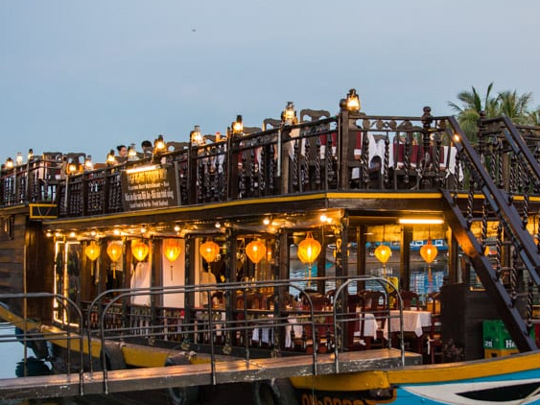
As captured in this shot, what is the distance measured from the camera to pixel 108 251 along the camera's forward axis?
15.7 metres

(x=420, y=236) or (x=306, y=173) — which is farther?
(x=420, y=236)

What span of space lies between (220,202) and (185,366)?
2.50 metres

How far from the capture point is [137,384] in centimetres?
793

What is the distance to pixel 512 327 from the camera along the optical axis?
27.5 ft

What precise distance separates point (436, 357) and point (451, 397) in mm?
1844

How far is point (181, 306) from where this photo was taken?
14333mm

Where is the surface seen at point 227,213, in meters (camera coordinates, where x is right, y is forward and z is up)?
(-0.50, 10.72, -0.13)

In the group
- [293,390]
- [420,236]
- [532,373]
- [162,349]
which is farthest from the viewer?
[420,236]

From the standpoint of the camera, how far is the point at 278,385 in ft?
30.1

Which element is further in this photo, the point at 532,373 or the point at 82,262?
the point at 82,262

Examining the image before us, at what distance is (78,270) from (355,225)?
217 inches

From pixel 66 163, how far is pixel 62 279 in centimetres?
249

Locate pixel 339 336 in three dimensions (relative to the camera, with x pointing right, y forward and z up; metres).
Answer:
(0.71, 9.13, -1.37)

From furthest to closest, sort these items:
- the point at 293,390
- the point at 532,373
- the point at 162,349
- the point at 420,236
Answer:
the point at 420,236 > the point at 162,349 > the point at 293,390 > the point at 532,373

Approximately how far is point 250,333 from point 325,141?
2.72 m

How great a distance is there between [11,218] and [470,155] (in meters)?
13.1

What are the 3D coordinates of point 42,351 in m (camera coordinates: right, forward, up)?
(-4.57, 18.35, -3.01)

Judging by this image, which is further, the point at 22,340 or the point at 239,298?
the point at 239,298

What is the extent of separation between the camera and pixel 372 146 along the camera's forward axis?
1116cm

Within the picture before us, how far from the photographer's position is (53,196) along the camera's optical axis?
66.4ft

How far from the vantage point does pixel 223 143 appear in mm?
11168

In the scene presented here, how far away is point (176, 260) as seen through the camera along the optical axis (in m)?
14.9
